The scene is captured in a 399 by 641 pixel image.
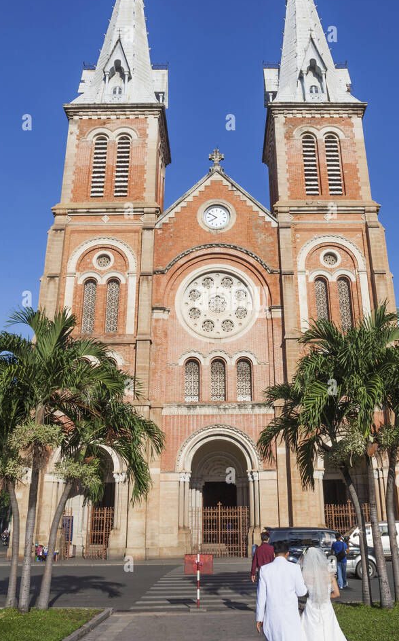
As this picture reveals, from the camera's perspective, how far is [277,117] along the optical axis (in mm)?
33716

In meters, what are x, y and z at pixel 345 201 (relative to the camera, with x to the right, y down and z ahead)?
(8.24, -6.74, 31.54)

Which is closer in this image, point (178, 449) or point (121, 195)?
point (178, 449)

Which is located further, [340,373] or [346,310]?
[346,310]

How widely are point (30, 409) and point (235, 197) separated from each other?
2219cm

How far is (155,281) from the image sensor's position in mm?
30434

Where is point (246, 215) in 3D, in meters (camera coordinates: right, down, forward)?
(2.68, -5.92, 31.80)

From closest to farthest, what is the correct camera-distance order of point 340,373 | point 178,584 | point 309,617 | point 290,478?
point 309,617 → point 340,373 → point 178,584 → point 290,478

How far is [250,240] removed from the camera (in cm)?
3120

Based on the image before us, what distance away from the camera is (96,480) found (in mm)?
12852

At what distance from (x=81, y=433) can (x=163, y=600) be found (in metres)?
5.27

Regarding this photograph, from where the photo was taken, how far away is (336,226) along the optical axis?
102ft

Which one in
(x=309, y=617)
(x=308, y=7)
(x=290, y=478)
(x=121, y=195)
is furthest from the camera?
(x=308, y=7)

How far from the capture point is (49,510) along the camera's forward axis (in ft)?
87.0

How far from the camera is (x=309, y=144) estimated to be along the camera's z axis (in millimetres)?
33605

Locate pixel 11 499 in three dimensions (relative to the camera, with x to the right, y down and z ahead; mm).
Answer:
(-4568, 4369, 13944)

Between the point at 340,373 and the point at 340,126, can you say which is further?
the point at 340,126

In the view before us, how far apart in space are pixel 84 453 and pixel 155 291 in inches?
678

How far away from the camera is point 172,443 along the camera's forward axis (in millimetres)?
27354

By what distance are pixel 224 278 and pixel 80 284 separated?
25.5ft

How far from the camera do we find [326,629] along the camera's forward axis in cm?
627

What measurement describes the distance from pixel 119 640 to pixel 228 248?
2323 centimetres

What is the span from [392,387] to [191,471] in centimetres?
1758
